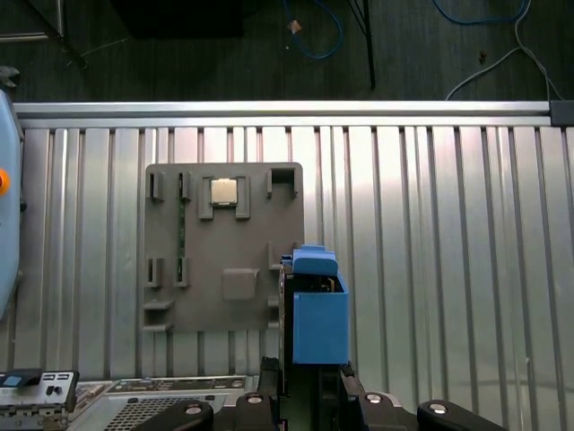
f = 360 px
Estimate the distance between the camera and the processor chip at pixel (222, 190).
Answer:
45.2 cm.
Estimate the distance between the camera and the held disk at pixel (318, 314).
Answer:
12.3 cm.
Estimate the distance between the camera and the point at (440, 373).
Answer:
46.3 cm.
